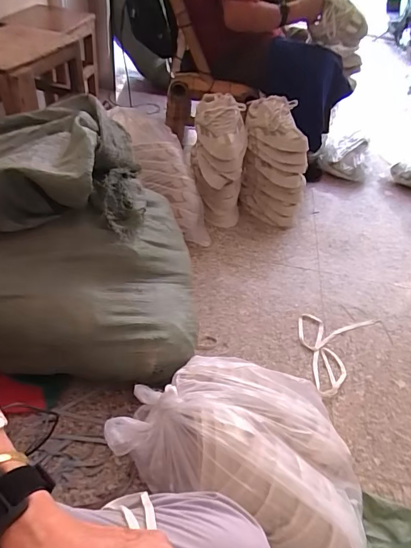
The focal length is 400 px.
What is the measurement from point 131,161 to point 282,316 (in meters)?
0.57

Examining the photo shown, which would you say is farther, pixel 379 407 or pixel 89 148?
pixel 379 407

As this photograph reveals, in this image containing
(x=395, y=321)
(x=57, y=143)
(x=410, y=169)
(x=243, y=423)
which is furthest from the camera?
(x=410, y=169)

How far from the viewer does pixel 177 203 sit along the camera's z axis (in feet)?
3.79

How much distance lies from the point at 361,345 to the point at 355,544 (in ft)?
1.78

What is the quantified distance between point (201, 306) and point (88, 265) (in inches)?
16.31

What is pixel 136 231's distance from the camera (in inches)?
31.19

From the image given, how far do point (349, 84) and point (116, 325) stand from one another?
56.46 inches

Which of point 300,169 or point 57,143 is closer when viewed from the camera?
point 57,143

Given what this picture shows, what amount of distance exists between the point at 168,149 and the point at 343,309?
68.0 cm

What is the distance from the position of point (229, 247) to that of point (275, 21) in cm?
79.3

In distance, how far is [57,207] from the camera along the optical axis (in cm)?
74.3

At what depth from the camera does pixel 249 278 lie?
122.0 cm

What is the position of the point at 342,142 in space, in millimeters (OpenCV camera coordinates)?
(602, -577, 1764)

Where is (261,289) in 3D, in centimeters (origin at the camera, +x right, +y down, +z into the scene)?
(16.5, 4.7, 118.0)

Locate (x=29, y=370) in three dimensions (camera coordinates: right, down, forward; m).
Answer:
(-0.333, 0.182, 0.761)

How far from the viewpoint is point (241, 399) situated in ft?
2.31

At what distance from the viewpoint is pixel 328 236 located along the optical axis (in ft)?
4.64

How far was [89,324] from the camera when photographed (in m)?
0.73

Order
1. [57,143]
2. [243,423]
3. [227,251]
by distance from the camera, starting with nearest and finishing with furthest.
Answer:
[243,423], [57,143], [227,251]

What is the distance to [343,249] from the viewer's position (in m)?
1.37

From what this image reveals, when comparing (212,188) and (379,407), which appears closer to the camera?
(379,407)

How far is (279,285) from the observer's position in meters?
1.20
